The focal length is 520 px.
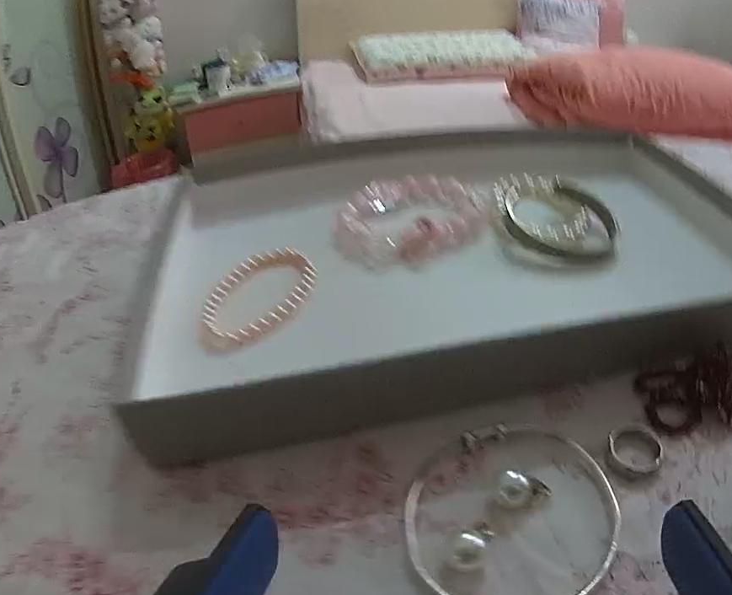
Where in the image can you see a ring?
(634,452)

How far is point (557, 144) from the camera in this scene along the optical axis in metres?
0.344

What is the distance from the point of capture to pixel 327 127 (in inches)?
54.95

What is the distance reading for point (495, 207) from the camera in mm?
301

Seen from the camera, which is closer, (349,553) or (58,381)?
(349,553)

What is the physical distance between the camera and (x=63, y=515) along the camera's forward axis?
0.159 meters

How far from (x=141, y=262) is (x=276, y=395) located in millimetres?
182

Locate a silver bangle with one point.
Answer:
[512,523]

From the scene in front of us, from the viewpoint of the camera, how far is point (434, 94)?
155.3 cm

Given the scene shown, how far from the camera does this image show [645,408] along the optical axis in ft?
0.570

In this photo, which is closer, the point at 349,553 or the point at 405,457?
the point at 349,553

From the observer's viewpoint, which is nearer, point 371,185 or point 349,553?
point 349,553

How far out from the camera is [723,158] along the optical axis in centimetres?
40.5

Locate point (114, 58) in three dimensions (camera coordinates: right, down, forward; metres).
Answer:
(-1.030, -0.957, 1.721)

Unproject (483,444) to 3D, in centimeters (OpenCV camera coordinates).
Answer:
(4.0, 5.1, 17.1)

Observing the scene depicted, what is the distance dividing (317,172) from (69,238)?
0.637ft

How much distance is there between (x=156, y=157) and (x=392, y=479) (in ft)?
6.592

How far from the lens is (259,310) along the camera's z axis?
9.44 inches

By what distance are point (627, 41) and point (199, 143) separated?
197.8cm

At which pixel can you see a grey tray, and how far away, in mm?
(474,363), 167 mm
